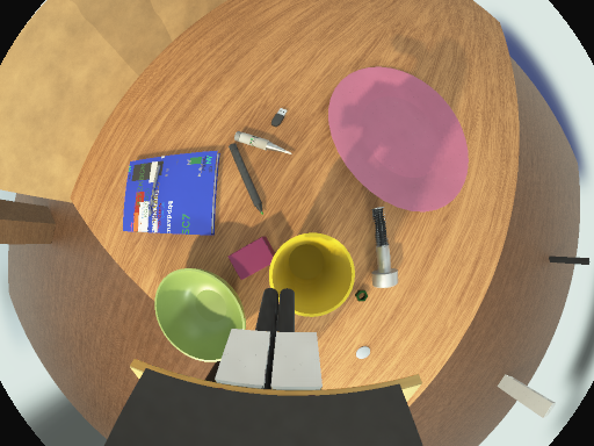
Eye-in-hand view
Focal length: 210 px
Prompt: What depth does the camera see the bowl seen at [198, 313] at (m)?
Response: 0.279

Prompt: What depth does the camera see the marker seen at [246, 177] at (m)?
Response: 0.283

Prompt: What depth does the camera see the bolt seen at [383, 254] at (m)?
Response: 0.263

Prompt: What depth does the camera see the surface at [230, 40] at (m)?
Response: 0.312

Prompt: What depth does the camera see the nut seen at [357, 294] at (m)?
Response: 0.279

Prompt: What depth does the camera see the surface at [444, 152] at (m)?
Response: 0.295

